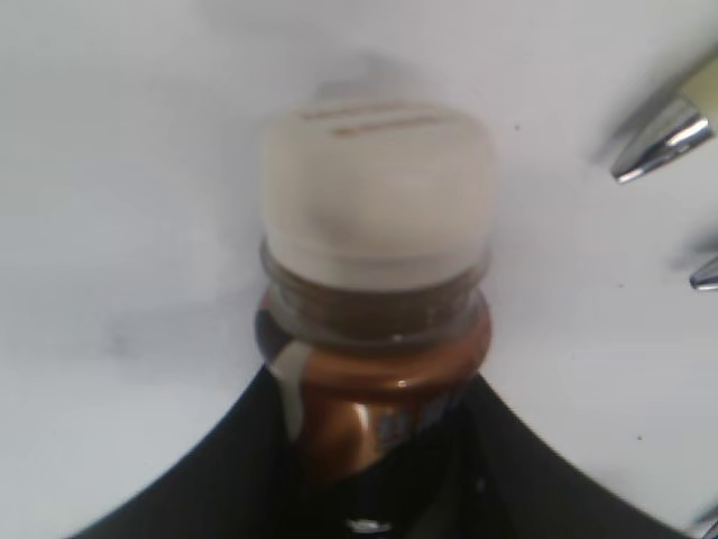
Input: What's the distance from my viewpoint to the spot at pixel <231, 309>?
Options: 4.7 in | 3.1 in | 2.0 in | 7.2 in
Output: 4.7 in
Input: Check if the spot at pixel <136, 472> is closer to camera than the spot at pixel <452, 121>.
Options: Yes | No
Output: No
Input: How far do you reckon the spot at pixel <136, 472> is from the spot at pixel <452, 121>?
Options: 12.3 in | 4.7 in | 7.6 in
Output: 4.7 in
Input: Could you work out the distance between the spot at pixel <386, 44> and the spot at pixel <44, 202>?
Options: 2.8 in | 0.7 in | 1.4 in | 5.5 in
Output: 2.8 in
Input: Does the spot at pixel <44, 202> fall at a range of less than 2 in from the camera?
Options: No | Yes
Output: No
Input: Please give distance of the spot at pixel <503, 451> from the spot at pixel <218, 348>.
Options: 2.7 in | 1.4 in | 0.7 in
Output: 2.7 in
